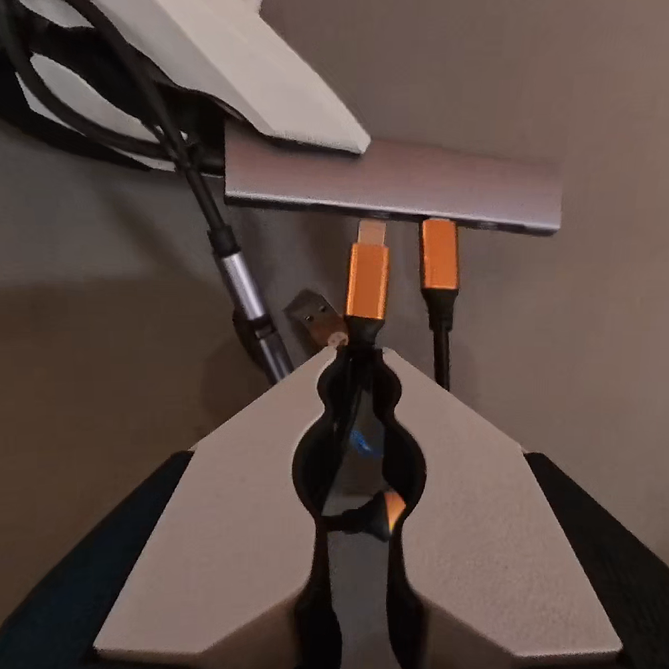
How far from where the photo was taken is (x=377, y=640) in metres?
0.158

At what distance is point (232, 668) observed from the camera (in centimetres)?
6.1

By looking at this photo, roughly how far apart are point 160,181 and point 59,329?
6.8cm

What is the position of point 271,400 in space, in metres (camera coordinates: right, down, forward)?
(-0.013, 0.014, 0.110)

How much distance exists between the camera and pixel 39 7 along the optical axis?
14.7cm

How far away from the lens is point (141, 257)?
21.1 cm

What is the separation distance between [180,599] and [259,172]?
113mm

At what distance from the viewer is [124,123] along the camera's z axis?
169mm

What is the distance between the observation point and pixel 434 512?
3.15 inches

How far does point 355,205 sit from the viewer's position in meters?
0.156

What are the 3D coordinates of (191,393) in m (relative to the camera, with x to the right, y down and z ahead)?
(-0.050, 0.022, 0.191)

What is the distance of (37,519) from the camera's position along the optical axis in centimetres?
18.1

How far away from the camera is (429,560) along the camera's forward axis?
72mm

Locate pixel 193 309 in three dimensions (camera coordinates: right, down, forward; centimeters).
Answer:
(-5.1, -0.7, 20.2)
